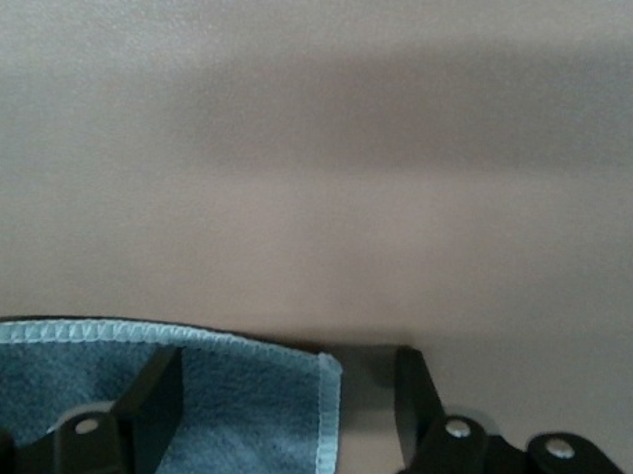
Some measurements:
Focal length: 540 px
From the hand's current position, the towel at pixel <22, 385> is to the left.
